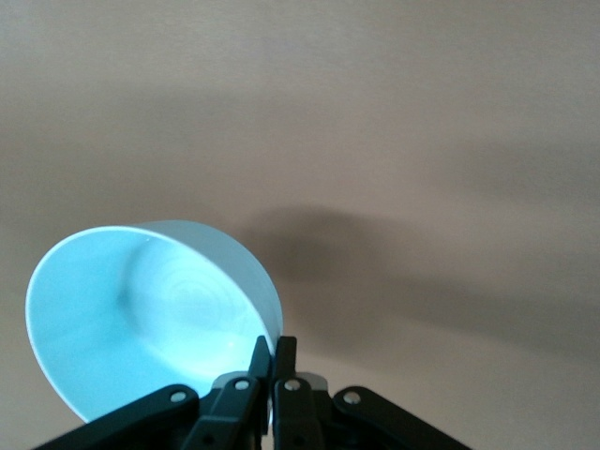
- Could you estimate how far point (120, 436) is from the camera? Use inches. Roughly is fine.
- approximately 4 in
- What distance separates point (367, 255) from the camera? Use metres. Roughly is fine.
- approximately 0.24 m
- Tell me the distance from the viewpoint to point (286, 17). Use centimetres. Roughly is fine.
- approximately 21 cm
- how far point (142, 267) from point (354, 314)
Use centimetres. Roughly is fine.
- approximately 15 cm
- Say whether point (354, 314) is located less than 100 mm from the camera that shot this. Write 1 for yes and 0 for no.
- 0
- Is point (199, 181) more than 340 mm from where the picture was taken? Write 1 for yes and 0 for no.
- 0
